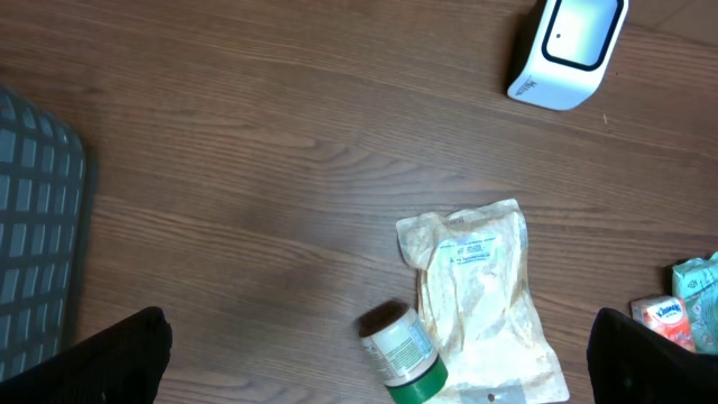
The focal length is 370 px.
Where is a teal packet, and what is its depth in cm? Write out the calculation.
Location: (693, 273)
Opposite edges: (695, 258), (695, 342)
Size in the image = 342 - 258 = 84 px
Real size ~ 10.2 cm
Depth = focal length * real size / size in the image = 370 * 10.2 / 84 = 44.9 cm
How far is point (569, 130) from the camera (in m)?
0.467
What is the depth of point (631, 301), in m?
0.452
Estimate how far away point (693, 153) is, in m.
0.479
